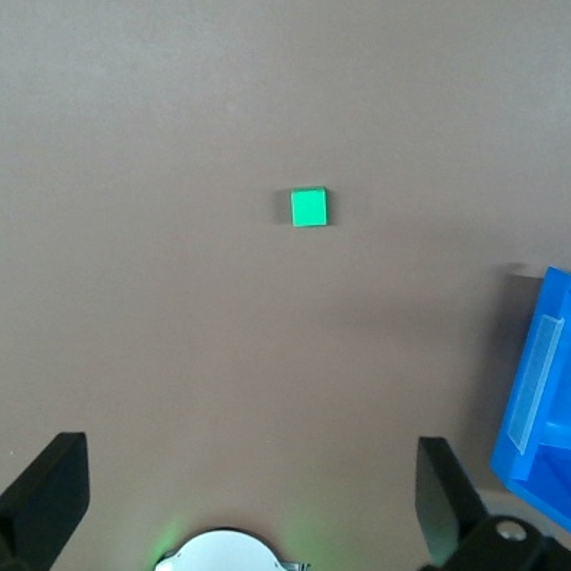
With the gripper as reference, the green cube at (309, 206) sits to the right.
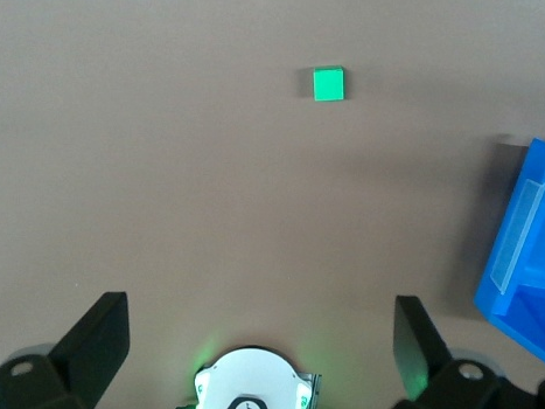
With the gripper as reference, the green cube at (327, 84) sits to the right.
